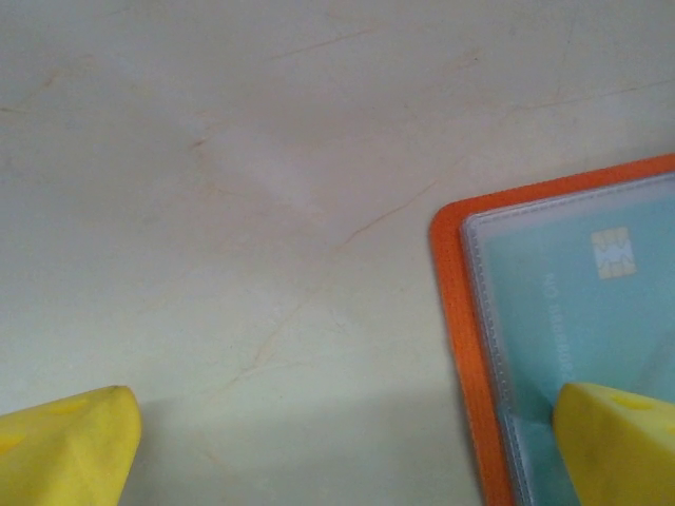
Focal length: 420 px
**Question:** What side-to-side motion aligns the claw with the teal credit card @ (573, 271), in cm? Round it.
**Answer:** Around 5 centimetres to the right.

